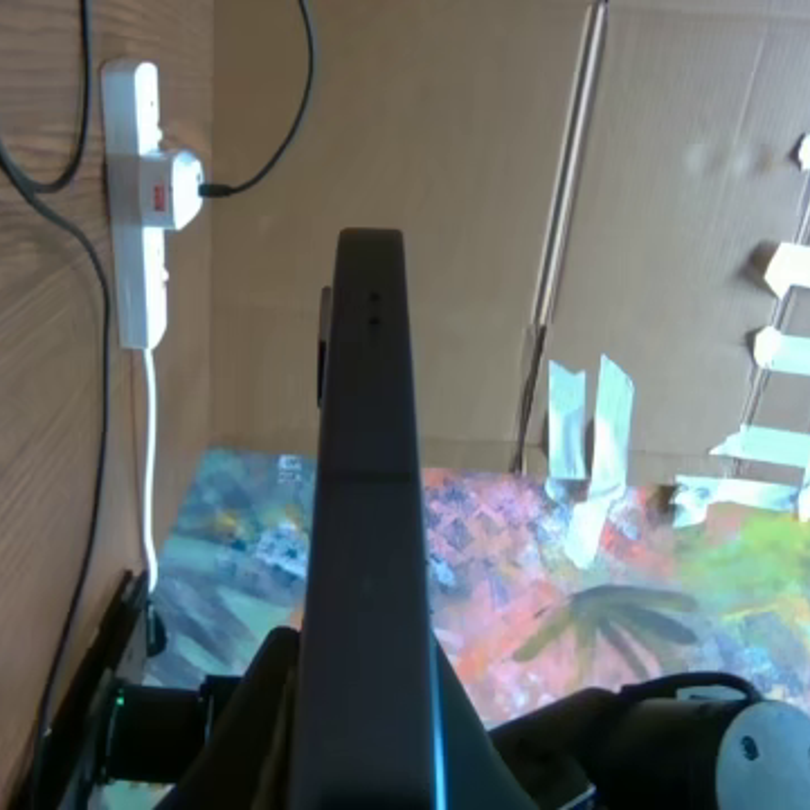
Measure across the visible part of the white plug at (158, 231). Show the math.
True span ≈ 20.1 cm
Opposite edges: (147, 64), (165, 329)
Span in the image = √((165 − 147)² + (329 − 64)²) = 266 px
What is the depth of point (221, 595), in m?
1.186
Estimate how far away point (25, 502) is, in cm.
41.6
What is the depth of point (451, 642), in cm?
122.1
